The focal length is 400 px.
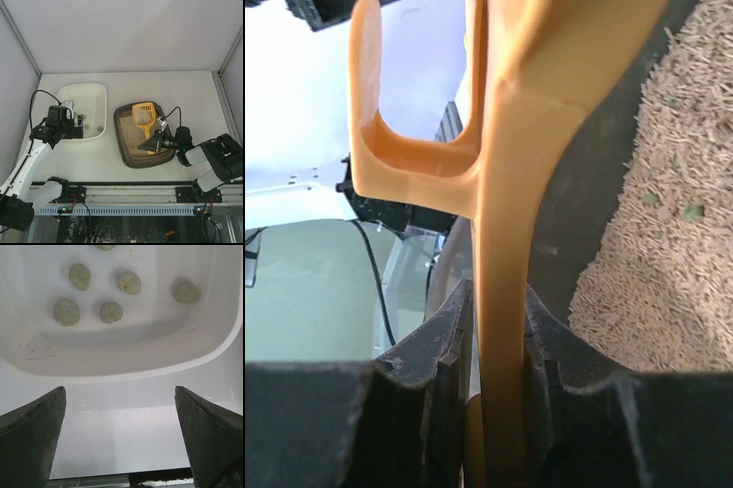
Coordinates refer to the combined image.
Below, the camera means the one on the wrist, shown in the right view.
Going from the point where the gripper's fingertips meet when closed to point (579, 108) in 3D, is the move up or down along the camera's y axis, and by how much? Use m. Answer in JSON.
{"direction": "up", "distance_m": 0.037}

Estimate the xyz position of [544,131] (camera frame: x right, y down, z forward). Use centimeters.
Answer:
(0.9, -1.7, 6.1)

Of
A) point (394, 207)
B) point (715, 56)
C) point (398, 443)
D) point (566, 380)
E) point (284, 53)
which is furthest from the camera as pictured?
point (284, 53)

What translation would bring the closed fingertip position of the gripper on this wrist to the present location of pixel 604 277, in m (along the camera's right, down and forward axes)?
(0.067, 0.003, 0.086)

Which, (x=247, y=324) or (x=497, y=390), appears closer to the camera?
(x=497, y=390)

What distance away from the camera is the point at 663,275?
0.20 m

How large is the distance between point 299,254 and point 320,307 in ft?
0.60

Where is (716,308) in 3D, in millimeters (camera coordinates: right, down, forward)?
(103, 29, 176)

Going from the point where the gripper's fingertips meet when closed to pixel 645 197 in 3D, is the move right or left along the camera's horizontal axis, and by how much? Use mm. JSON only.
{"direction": "right", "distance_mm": 85}

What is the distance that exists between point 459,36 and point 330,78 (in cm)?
24.2

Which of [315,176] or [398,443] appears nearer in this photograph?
[398,443]

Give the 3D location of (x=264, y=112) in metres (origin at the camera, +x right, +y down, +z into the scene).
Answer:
(-0.407, -0.239, 0.726)

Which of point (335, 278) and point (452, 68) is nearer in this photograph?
point (452, 68)

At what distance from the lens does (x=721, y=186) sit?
179 mm

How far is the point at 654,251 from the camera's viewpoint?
0.21m

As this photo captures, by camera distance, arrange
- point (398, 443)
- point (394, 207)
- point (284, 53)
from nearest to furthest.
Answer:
point (398, 443) < point (394, 207) < point (284, 53)

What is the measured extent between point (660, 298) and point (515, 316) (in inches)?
5.91

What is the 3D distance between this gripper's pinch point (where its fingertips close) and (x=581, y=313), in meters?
0.11

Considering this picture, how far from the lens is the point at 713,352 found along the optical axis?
0.17 metres

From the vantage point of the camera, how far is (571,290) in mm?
253

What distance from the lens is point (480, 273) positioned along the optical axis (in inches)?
2.95

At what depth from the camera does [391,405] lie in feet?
0.11

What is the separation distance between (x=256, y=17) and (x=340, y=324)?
732mm

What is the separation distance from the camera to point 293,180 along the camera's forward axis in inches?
19.51

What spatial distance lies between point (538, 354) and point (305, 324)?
1.11 meters

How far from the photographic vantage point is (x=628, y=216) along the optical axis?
0.23 meters
